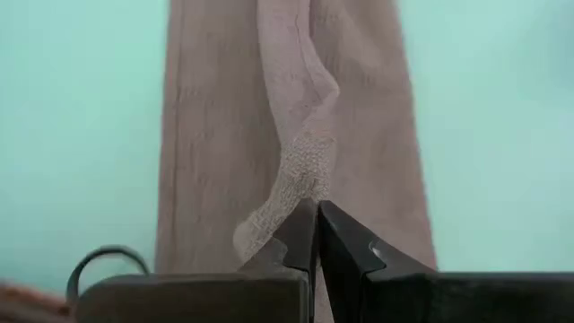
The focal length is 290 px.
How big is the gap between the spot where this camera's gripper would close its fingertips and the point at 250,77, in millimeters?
173

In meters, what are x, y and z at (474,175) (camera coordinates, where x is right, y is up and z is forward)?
(0.180, -0.011, 0.280)

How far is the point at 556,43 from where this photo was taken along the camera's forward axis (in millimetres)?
354

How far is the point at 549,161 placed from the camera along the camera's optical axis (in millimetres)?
308

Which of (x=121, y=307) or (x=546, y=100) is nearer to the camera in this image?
(x=121, y=307)

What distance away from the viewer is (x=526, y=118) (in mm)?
314

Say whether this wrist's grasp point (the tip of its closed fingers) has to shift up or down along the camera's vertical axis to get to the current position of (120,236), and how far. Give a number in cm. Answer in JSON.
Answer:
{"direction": "down", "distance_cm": 3.6}

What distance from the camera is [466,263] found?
25.5 centimetres

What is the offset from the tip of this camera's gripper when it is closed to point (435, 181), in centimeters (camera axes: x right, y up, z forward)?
(12.5, 0.3, 15.8)

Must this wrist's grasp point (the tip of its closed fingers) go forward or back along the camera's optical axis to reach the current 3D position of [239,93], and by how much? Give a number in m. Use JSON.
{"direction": "forward", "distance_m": 0.137}

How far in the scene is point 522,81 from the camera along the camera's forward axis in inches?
12.81

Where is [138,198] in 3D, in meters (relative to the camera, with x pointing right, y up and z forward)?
(-0.119, -0.027, 0.229)

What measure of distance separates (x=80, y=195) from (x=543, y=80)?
488mm

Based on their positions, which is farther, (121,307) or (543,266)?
(543,266)

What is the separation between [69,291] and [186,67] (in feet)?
0.625

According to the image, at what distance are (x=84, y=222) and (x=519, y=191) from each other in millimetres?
394

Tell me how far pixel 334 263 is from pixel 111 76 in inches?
10.37

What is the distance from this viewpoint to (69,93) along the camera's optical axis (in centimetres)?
24.3

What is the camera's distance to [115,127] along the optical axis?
0.791ft

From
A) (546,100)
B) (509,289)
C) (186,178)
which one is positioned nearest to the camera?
(509,289)

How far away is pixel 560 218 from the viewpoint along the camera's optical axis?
0.290 metres

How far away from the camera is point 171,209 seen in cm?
22.7

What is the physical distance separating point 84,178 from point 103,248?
0.057 metres

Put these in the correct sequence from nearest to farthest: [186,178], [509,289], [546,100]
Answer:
1. [509,289]
2. [186,178]
3. [546,100]

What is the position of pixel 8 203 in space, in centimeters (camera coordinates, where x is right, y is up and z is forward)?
(-20.7, -2.9, 21.2)

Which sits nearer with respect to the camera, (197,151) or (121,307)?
(121,307)
